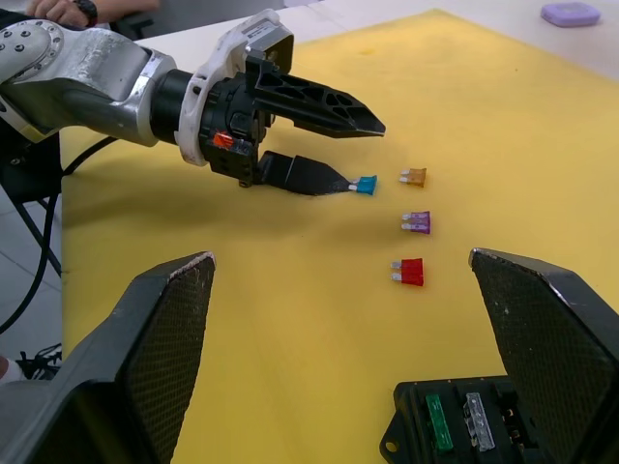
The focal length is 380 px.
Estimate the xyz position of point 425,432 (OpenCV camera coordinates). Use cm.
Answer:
(4.7, 8.3, 15.4)

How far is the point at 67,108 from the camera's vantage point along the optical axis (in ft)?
0.800

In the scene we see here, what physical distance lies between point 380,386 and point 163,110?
0.208 meters

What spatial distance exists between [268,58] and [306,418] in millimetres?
228

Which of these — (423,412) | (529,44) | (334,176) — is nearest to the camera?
(423,412)

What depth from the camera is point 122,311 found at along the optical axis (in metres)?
0.067

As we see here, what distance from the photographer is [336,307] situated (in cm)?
21.7

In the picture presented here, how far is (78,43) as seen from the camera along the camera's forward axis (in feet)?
0.770

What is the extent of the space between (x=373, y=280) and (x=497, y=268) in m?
0.138

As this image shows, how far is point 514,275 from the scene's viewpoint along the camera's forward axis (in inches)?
3.33

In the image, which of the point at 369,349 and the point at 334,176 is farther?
the point at 334,176

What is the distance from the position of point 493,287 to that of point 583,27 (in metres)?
0.601

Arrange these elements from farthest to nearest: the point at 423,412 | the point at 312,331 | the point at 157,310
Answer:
the point at 312,331
the point at 423,412
the point at 157,310

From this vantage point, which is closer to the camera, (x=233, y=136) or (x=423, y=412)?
(x=423, y=412)

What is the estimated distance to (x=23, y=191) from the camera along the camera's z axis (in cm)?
25.9

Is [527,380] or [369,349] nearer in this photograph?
[527,380]

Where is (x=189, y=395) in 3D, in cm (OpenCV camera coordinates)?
(-2.7, 3.7, 8.3)

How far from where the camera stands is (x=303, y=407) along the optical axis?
0.591ft

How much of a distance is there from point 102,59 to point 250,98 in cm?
9.8

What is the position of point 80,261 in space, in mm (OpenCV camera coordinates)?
(-155, 21, 253)

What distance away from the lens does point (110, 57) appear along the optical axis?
0.771 feet

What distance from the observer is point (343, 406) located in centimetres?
17.9
